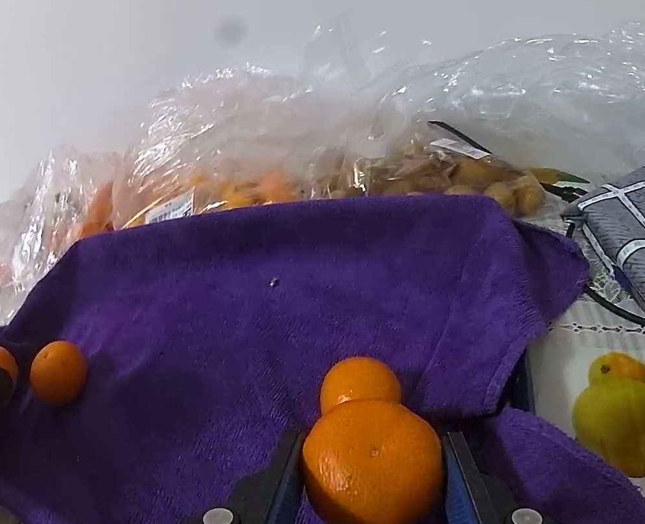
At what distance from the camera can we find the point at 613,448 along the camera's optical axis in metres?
0.113

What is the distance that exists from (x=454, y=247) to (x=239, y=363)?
126 mm

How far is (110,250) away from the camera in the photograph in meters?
0.287

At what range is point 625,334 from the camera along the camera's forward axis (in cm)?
15.6

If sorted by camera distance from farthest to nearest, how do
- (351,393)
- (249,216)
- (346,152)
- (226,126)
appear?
(226,126) → (346,152) → (249,216) → (351,393)

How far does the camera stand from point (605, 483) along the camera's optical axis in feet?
0.244

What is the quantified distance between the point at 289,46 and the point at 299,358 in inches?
10.47

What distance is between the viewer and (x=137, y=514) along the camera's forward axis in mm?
133

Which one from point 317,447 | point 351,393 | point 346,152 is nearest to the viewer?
point 317,447

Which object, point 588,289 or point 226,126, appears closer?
point 588,289

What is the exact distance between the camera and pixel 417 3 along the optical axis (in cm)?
26.9

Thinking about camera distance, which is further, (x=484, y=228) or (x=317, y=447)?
(x=484, y=228)

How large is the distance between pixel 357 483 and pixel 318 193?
8.72 inches

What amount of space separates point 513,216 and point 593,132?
0.081 meters

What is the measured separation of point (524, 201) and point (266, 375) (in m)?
0.190

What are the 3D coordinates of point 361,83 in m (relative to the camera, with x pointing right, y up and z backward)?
(0.023, 0.127, -0.261)

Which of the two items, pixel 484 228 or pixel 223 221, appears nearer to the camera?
pixel 484 228

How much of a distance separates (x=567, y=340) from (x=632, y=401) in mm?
44

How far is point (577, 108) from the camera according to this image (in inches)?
7.41

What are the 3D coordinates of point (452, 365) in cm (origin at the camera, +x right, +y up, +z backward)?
(5.0, -3.9, -14.5)

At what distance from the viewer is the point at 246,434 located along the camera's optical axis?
156mm

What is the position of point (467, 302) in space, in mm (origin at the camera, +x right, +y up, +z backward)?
(65, -17, -171)

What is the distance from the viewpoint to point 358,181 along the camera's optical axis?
26.7 cm
